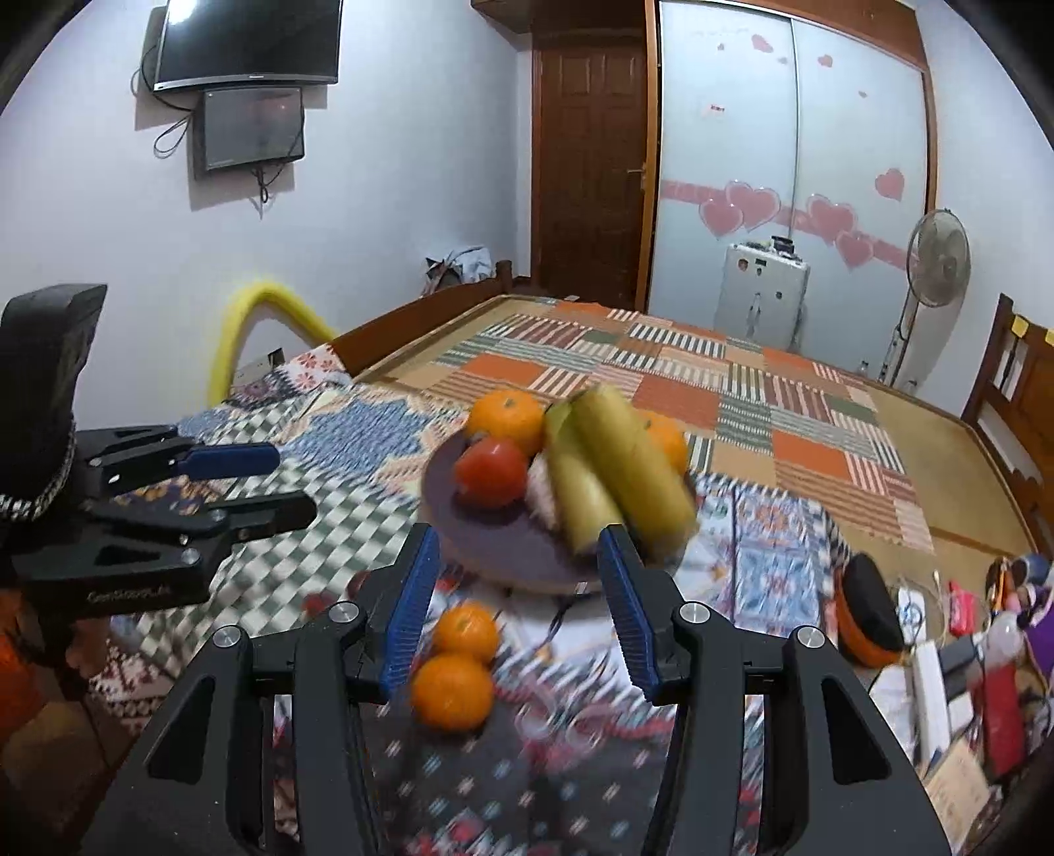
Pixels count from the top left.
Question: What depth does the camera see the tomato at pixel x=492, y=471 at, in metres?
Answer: 0.253

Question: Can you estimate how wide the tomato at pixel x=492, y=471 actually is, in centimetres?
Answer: 4.7

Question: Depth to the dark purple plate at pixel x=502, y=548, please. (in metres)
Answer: 0.246

